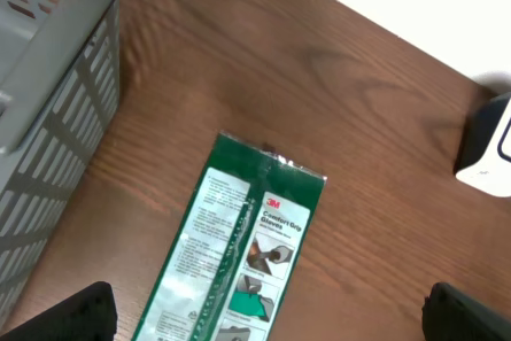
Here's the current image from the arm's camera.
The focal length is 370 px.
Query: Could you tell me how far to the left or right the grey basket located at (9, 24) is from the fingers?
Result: left: 26.2 centimetres
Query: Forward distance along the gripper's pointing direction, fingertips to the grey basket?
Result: 32.9 centimetres
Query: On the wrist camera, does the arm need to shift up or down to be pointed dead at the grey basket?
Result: up
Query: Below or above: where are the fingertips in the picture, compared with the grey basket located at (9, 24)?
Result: below
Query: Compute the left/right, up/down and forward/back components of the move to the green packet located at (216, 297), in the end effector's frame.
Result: left: 5.5 centimetres, down: 22.3 centimetres, forward: 22.4 centimetres
